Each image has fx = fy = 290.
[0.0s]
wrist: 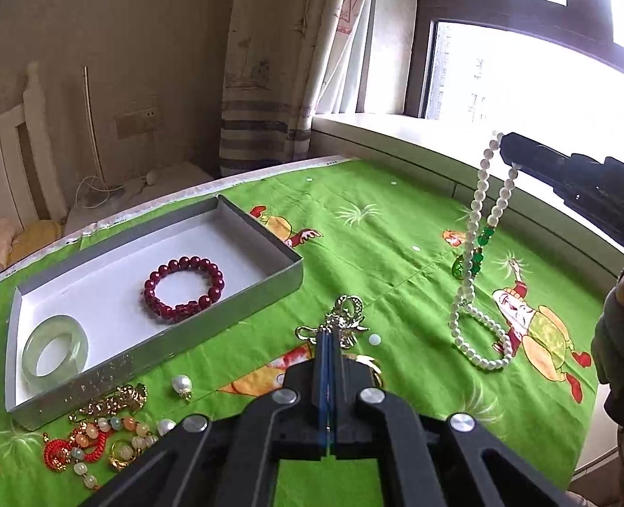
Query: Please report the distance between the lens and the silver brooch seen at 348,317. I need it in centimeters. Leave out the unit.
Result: 22.8
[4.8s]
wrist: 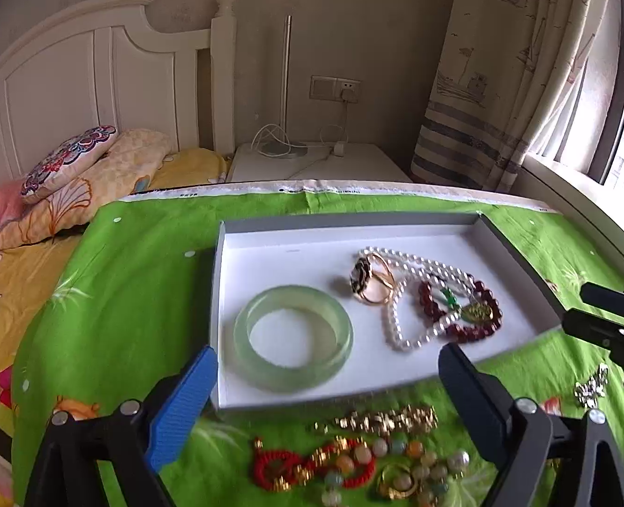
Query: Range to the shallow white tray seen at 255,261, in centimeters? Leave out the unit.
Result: 25.1
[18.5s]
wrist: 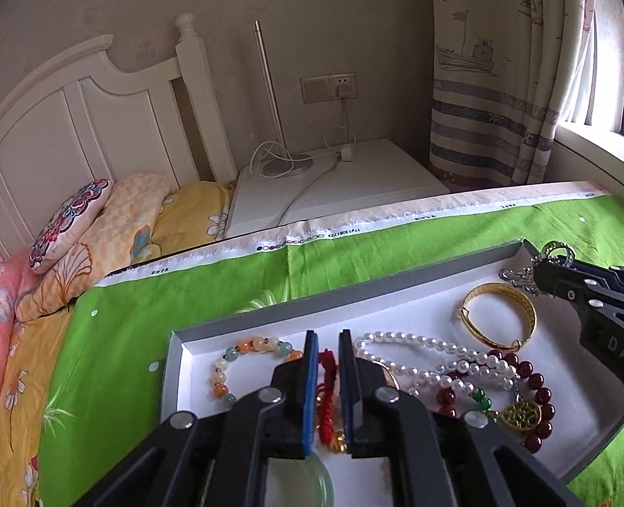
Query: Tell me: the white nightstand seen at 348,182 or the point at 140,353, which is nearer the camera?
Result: point at 140,353
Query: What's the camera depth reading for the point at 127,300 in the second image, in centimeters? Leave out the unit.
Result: 20.8
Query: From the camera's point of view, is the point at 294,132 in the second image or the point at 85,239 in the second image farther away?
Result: point at 294,132 in the second image
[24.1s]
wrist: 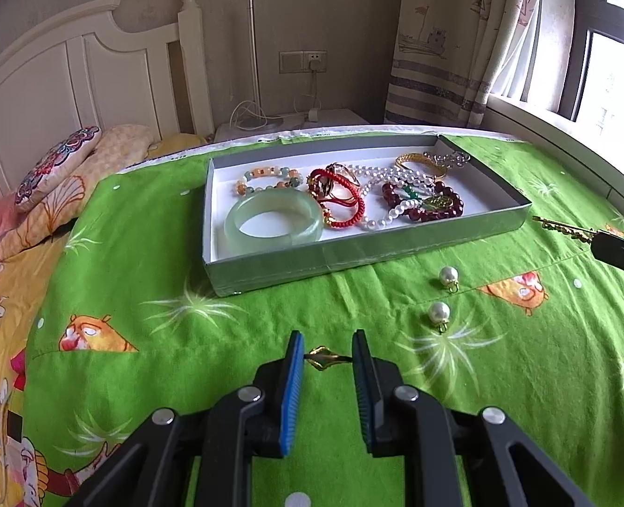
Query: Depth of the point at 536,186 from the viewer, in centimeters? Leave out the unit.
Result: 31.3
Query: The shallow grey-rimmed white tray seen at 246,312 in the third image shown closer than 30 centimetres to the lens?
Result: yep
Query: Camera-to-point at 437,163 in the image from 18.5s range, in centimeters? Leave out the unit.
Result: 69.2
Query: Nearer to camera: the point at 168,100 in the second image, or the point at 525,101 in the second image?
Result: point at 525,101 in the second image
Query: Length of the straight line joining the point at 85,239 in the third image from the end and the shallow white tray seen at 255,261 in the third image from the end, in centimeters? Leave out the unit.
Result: 21.3
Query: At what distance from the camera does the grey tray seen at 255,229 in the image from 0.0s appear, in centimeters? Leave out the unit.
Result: 29.6
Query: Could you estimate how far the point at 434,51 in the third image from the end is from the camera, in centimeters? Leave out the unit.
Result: 80.2
